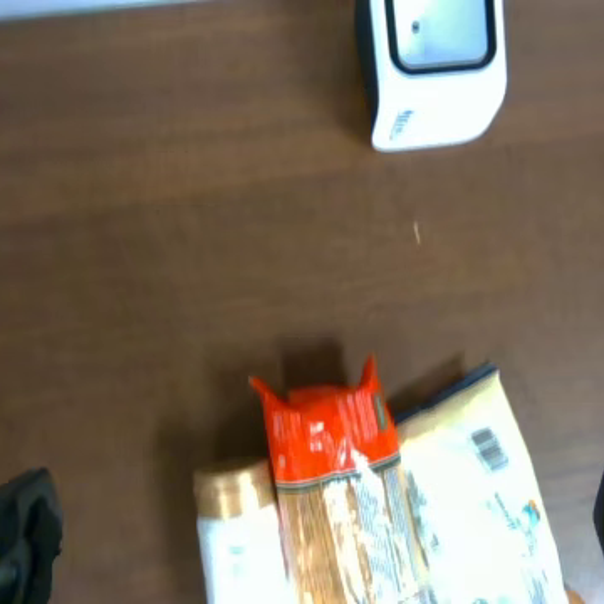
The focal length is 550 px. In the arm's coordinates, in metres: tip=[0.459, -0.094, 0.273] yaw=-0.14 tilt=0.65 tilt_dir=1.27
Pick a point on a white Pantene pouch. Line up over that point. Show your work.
White Pantene pouch: at (467, 462)
Where the gripper would land: (283, 430)
Offset right in the picture ≈ 0.116 m
Offset up in the picture ≈ -0.020 m
Picture right, in the arm's axes = (cos(yaw), sin(yaw)) = (cos(-0.14), sin(-0.14)) = (0.990, -0.140)
Picture up, in the arm's axes = (-sin(yaw), cos(yaw)) = (0.140, 0.990)
Move = offset right * picture right + offset up * picture up = 0.116 * (0.990, -0.140) + (-0.020) * (0.140, 0.990) = (0.112, -0.036) m
Goal = tip + move = (0.459, -0.094) + (0.112, -0.036) = (0.571, -0.130) m
Length of the move = sqrt(0.112^2 + (-0.036)^2) = 0.118 m
Lined up before moving (within 0.02 m)? 0.118 >= 0.02, so no
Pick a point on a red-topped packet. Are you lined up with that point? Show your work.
Red-topped packet: at (354, 561)
Where the gripper would land: (283, 430)
Offset right in the picture ≈ 0.044 m
Offset up in the picture ≈ -0.077 m
Picture right, in the arm's axes = (cos(yaw), sin(yaw)) = (cos(-0.14), sin(-0.14)) = (0.990, -0.140)
Picture up, in the arm's axes = (-sin(yaw), cos(yaw)) = (0.140, 0.990)
Move = offset right * picture right + offset up * picture up = 0.044 * (0.990, -0.140) + (-0.077) * (0.140, 0.990) = (0.033, -0.082) m
Goal = tip + move = (0.459, -0.094) + (0.033, -0.082) = (0.492, -0.176) m
Length of the move = sqrt(0.033^2 + (-0.082)^2) = 0.088 m
Lined up (within 0.02 m)? 0.088 >= 0.02, so no
